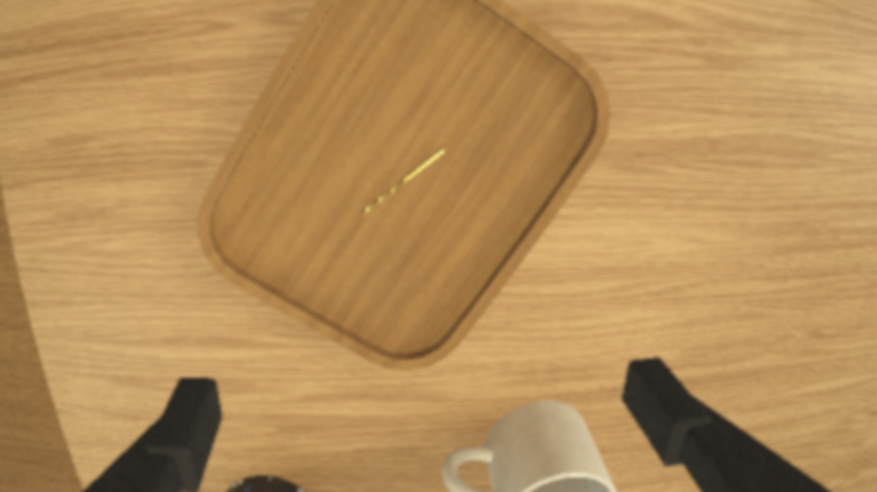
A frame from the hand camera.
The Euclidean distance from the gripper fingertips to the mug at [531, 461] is 0.290 meters.
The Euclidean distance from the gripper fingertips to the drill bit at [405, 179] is 0.257 meters.
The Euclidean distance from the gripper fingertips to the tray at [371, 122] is 0.259 meters.
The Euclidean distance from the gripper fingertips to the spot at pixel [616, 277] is 0.312 meters.
